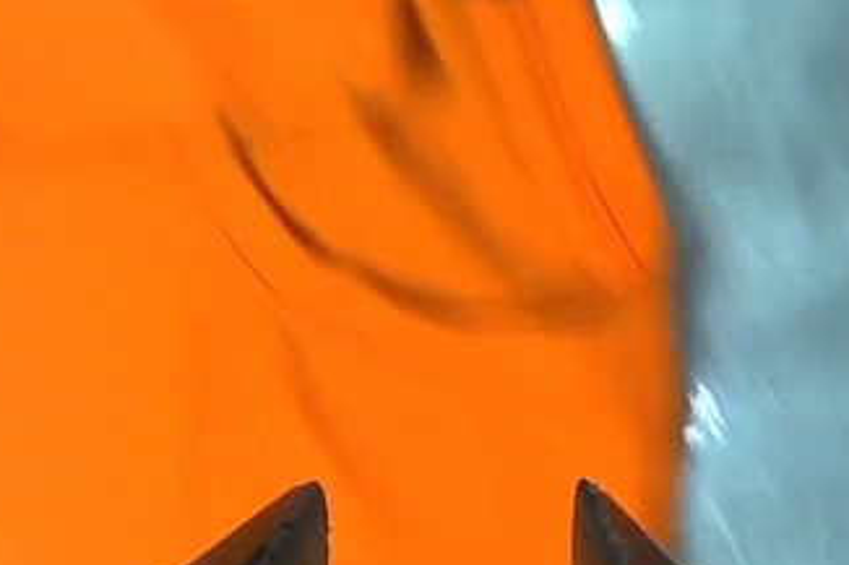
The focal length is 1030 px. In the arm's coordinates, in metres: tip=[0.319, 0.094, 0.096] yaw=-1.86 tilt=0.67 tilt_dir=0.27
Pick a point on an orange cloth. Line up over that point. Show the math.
Orange cloth: at (100, 186)
Where the gripper would land: (607, 364)
Offset right in the image ≈ -0.129 m
Offset up in the image ≈ 0.034 m
Image right, in the arm's axes = (cos(yaw), sin(yaw)) = (cos(-1.86), sin(-1.86)) = (-0.285, -0.958)
Image up, in the arm's axes = (-sin(yaw), cos(yaw)) = (0.958, -0.285)
Move = offset right · image right + offset up · image up = -0.129 · (-0.285, -0.958) + 0.034 · (0.958, -0.285) = (0.069, 0.114) m
New position = tip + move = (0.319, 0.094) + (0.069, 0.114) = (0.388, 0.208) m
Distance to move = √(0.069² + 0.114²) = 0.133 m
Already lined up (within 0.02 m)? 0.133 ≥ 0.02, so no
